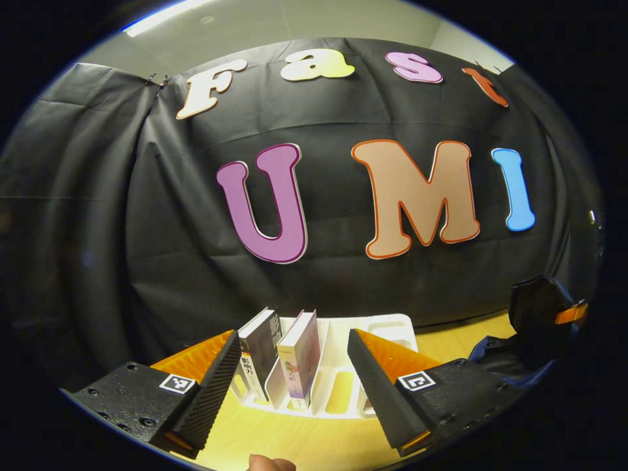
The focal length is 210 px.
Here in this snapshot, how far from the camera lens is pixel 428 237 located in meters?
0.47

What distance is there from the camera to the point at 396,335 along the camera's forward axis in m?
0.36

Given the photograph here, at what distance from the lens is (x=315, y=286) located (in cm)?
54.8

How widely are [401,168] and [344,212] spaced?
18.7cm

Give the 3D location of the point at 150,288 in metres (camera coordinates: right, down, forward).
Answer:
(-0.494, 0.183, 0.478)

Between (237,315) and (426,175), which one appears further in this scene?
(237,315)

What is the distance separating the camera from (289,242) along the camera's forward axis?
47.5 cm

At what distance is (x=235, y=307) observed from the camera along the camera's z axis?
62.9 cm

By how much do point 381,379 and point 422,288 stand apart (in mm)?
516

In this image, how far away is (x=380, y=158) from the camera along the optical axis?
449mm

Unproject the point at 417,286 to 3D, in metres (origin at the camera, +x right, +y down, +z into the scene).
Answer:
(0.282, 0.152, 0.504)

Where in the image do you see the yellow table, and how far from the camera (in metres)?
(456, 340), 0.452 metres

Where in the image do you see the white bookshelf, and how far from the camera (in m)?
(345, 366), 0.444 m

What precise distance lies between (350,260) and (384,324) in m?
0.19

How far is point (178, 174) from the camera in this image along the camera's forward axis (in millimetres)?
555

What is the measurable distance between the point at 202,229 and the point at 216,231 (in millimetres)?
50

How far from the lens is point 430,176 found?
44.7 centimetres

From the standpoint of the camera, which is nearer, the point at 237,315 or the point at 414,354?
the point at 414,354

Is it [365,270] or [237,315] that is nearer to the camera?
[365,270]
